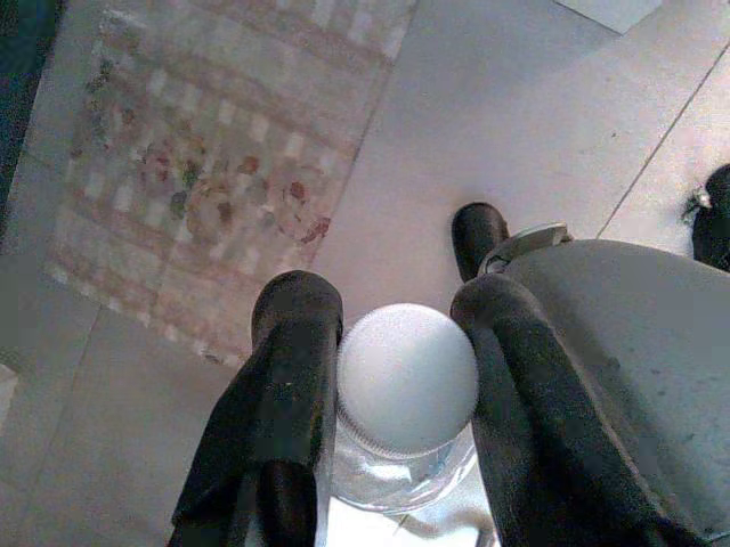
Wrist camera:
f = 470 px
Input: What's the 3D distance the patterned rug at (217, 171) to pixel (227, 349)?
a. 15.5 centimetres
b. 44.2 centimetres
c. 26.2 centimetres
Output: c
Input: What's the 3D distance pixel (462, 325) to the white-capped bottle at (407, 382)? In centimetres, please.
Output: 2.0 centimetres.
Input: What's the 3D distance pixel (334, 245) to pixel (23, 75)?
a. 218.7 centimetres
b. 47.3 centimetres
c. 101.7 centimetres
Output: b
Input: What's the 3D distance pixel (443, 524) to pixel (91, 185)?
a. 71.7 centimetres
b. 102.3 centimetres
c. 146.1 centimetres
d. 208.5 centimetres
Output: a
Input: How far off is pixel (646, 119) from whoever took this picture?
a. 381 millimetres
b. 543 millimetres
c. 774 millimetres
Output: b
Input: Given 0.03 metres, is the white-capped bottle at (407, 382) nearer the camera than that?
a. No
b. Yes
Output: a
